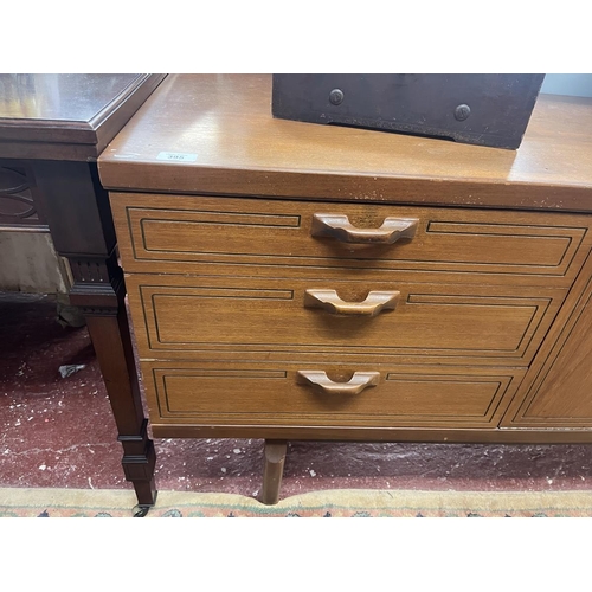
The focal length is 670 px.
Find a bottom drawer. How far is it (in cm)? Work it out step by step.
Position in the image: (327, 393)
Endpoints: (146, 390), (512, 393)
Apparent size = √((512 - 146)² + (393 - 390)²) = 366 px
Actual size ≈ 46.6 cm
Depth = focal length · actual size / apparent size = 670 · 46.6 / 366 = 85.3 cm
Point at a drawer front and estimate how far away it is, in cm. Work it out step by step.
Position in the image: (340, 334)
Endpoints: (134, 313), (549, 323)
Apparent size = √((549 - 134)² + (323 - 313)²) = 415 px
Actual size ≈ 48.5 cm
Depth = focal length · actual size / apparent size = 670 · 48.5 / 415 = 78.3 cm
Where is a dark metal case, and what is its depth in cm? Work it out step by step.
Position in the image: (414, 104)
Endpoints: (272, 97), (531, 109)
Apparent size = √((531 - 272)² + (109 - 97)²) = 259 px
Actual size ≈ 29.2 cm
Depth = focal length · actual size / apparent size = 670 · 29.2 / 259 = 75.5 cm
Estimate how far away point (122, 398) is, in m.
0.853
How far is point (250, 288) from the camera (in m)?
0.750
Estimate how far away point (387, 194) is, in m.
0.687
